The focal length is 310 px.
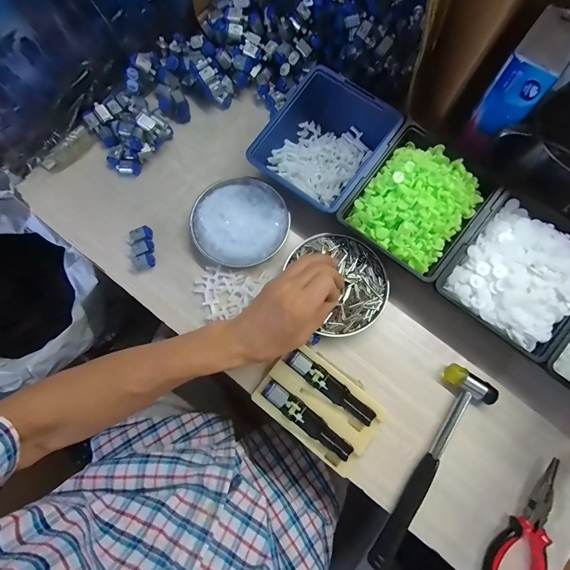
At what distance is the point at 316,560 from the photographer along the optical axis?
40.0cm

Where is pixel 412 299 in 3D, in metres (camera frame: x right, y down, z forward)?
(0.166, 0.019, 0.401)

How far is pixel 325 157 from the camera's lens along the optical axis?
1.501ft

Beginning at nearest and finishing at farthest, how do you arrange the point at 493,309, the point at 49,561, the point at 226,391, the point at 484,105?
the point at 49,561
the point at 493,309
the point at 484,105
the point at 226,391

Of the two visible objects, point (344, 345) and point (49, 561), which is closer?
point (49, 561)

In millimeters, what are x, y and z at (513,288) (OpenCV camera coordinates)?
(258, 4, 348)

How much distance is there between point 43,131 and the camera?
0.449 meters

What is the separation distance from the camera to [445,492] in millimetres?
378

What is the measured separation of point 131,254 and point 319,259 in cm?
26.2

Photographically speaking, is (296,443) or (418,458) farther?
(296,443)

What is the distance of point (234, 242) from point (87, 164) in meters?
0.270

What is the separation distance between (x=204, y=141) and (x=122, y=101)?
137mm

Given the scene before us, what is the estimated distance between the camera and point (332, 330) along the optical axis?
1.258ft

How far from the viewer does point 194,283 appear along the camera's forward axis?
0.419 meters

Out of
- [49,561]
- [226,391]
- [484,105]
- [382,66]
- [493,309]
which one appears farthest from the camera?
[226,391]

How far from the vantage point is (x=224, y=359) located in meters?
0.310

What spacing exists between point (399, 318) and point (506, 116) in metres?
0.291

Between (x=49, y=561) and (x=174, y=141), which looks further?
(x=174, y=141)

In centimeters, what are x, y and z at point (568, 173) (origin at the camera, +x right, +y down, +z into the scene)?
(36.0, -14.2, 39.0)

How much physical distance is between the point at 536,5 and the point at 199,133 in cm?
46.7

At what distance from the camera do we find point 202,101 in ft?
1.571

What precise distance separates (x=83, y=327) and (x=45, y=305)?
0.193 meters

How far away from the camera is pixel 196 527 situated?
1.105 feet
